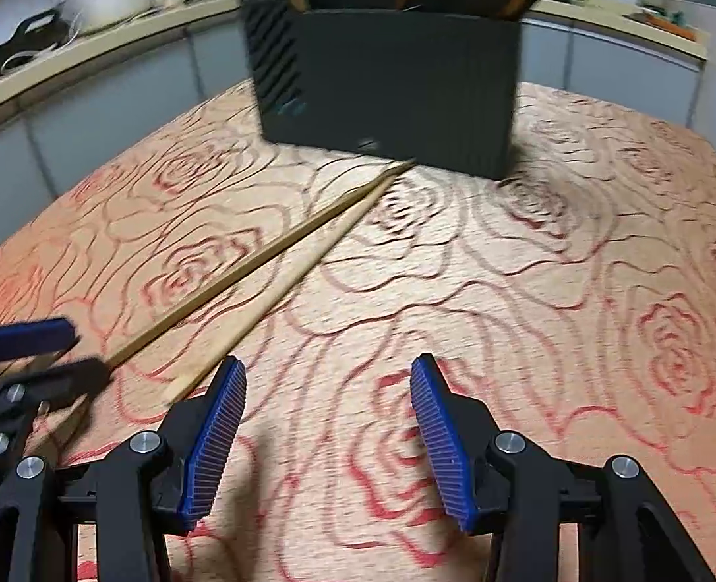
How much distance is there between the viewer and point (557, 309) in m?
0.185

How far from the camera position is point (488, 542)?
0.112m

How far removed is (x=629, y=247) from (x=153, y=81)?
87.0 cm

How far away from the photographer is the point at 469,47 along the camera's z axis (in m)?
0.212

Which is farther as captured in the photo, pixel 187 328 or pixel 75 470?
pixel 187 328

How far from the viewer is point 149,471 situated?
2.73 inches

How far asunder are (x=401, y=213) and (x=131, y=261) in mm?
169

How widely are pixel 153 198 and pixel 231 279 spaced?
0.127m

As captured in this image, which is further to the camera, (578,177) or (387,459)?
(578,177)

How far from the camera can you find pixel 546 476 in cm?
7.0

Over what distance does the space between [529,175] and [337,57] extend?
0.165 m

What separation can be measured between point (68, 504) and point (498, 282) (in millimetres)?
197

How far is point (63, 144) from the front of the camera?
55.4 cm

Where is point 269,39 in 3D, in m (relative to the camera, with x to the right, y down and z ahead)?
(-0.064, -0.189, 0.259)

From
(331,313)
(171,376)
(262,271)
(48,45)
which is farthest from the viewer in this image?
(48,45)

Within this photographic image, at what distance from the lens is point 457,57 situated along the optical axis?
0.221 metres

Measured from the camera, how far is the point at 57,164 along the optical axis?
0.556 metres

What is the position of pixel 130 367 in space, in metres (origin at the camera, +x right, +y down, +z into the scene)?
(-0.104, 0.037, 0.164)

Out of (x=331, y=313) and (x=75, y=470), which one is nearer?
(x=75, y=470)

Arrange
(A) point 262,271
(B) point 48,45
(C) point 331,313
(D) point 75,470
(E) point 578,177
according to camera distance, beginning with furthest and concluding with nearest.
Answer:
(B) point 48,45, (E) point 578,177, (A) point 262,271, (C) point 331,313, (D) point 75,470

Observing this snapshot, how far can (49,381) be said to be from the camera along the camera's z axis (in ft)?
0.418

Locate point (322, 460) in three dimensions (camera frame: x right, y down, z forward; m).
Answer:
(-0.012, 0.061, 0.137)
